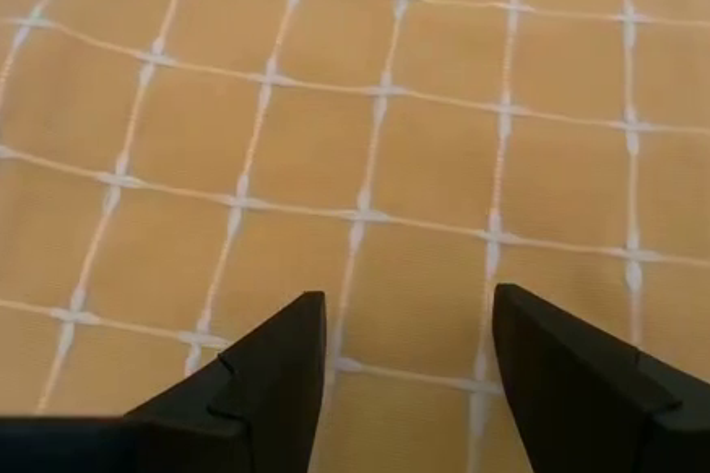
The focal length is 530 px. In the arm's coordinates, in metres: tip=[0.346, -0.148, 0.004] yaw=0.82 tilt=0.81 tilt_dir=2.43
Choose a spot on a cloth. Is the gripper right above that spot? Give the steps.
Cloth: at (405, 327)
Going straight down, the gripper lands at: (407, 342)
Offset right in the picture ≈ -0.001 m
Offset up in the picture ≈ 0.004 m
Picture right, in the arm's axes = (cos(yaw), sin(yaw)) = (cos(0.82), sin(0.82)) = (0.682, 0.731)
Picture up, in the arm's axes = (-sin(yaw), cos(yaw)) = (-0.731, 0.682)
Move = offset right × picture right + offset up × picture up = -0.001 × (0.682, 0.731) + 0.004 × (-0.731, 0.682) = (-0.004, 0.002) m
Goal = tip + move = (0.346, -0.148) + (-0.004, 0.002) = (0.342, -0.146) m
Distance to move = √((-0.004)² + 0.002²) = 0.004 m
Lined up (within 0.02 m)? 0.004 < 0.02, so yes
